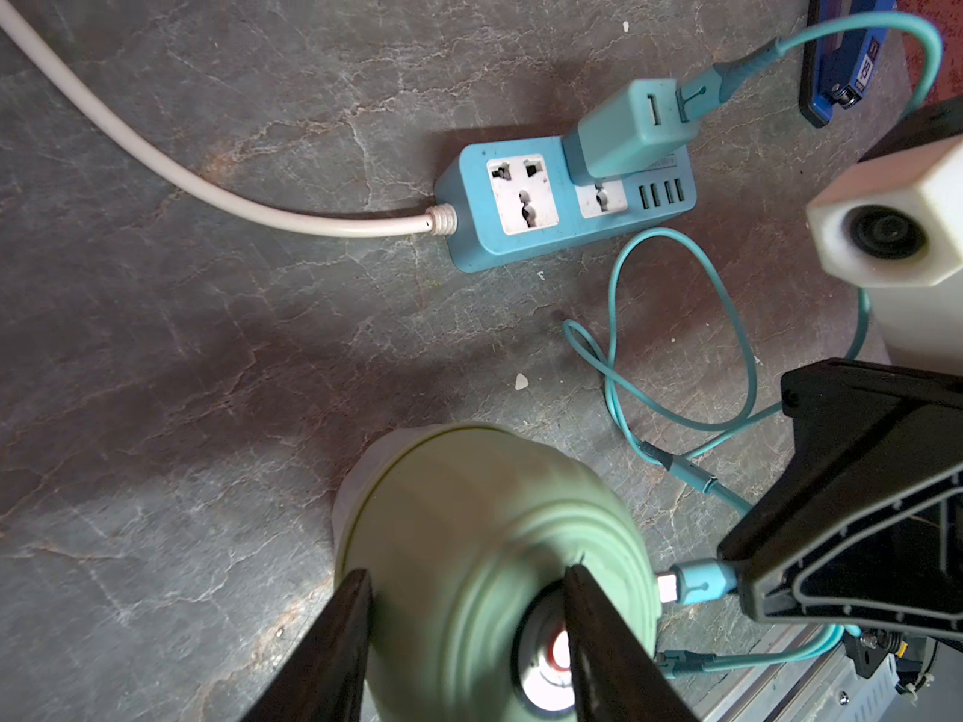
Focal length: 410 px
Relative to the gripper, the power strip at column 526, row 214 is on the right.
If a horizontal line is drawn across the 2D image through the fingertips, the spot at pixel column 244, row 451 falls above it.
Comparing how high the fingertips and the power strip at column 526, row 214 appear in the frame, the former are lower.
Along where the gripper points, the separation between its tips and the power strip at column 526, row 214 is 14.7cm.
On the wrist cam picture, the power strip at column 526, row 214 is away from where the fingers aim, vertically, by 5.6cm up.
